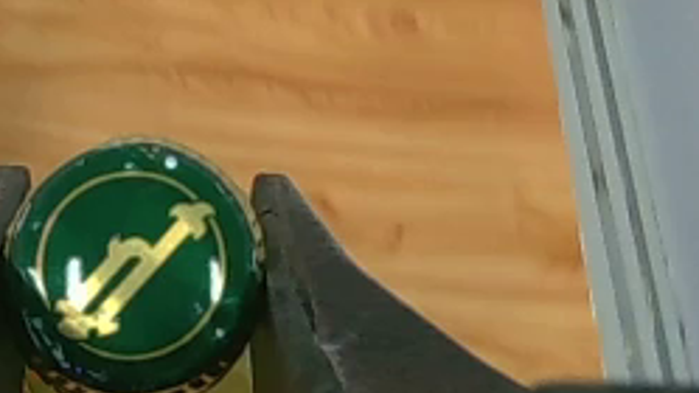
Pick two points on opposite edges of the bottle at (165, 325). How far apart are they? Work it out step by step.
Actual size ≈ 1.9 cm
Edges: (23, 325), (254, 325)
Size in the image = 254 - 23 = 231 px
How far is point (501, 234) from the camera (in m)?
0.550
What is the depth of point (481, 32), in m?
0.607
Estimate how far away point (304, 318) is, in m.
0.093
